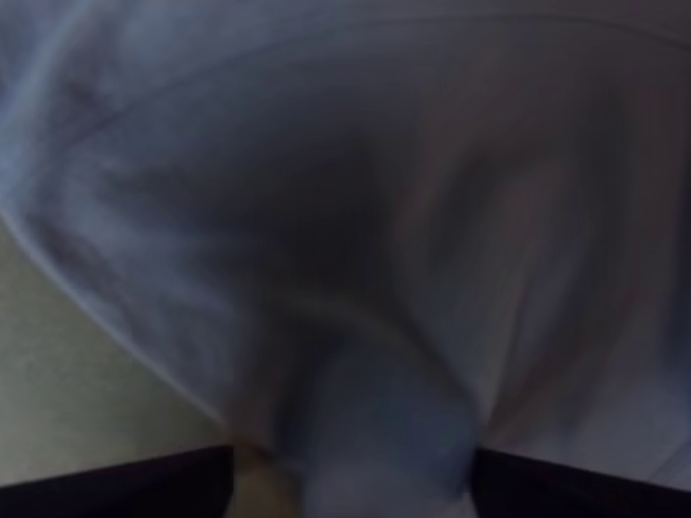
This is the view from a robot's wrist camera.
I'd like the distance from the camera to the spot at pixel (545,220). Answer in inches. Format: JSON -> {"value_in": 4.5}
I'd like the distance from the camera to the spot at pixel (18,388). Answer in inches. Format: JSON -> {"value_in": 4.1}
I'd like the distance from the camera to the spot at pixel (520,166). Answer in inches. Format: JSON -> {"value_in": 4.4}
